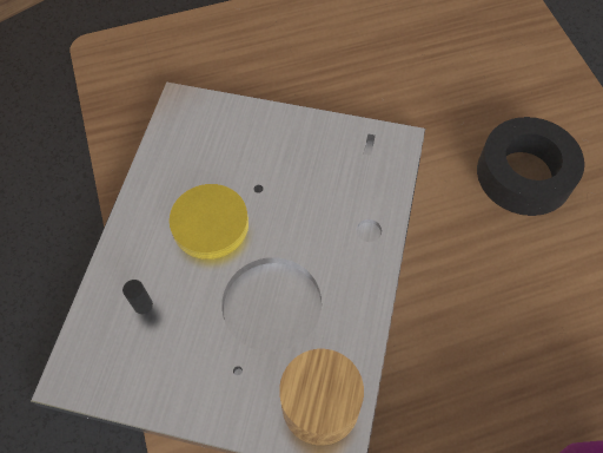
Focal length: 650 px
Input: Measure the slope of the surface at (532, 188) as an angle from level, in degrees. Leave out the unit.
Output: 0
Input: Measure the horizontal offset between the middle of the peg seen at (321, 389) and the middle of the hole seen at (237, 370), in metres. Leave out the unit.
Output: 0.044
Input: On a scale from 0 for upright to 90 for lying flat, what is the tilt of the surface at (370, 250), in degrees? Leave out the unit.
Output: 90
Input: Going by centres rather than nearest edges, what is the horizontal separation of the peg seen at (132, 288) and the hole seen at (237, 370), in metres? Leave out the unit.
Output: 0.062
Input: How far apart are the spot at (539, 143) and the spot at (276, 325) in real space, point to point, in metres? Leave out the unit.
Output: 0.189
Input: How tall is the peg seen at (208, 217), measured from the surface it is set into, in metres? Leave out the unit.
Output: 0.008
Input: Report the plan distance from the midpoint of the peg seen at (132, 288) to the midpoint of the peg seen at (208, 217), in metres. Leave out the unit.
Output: 0.057
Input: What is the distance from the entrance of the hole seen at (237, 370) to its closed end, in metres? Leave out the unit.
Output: 0.005
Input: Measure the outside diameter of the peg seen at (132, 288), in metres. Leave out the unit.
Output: 0.010
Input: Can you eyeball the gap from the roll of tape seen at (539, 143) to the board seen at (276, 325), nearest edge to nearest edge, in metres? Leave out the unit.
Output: 0.035
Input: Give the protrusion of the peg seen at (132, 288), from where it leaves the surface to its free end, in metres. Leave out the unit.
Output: 0.022
